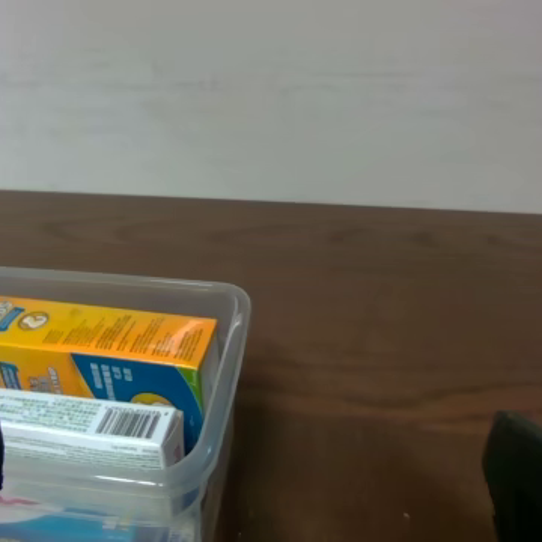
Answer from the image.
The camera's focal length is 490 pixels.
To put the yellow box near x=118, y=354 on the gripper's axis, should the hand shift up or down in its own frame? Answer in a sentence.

In the end effector's frame, pointing straight at the yellow box near x=118, y=354 requires the gripper to move down.

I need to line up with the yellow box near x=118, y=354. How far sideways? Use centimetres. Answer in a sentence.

The lateral shift required before the jaws line up with the yellow box near x=118, y=354 is 6.1 cm to the left.

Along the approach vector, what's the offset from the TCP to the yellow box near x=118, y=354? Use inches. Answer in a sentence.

Only counting the approach direction, the yellow box near x=118, y=354 is forward of the fingertip plane by 5.0 in.

